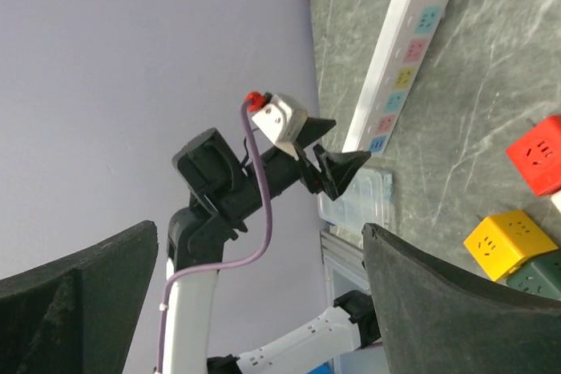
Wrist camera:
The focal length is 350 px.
how far do I still have to push forward to be even with the red cube plug at column 557, row 153
A: 150 mm
B: 330 mm
Answer: A
How far past the fingertips, in the pointing direction, is the yellow cube socket at column 507, row 239?
A: 120 mm
B: 72 mm
C: 26 mm
D: 43 mm
Answer: A
Do I correct left or right to get aligned with the yellow cube socket at column 507, row 239?
A: right
B: left
Answer: A
Sideways adjustment for the red cube plug at column 557, row 153?
A: left 277 mm
B: right 277 mm
Answer: B
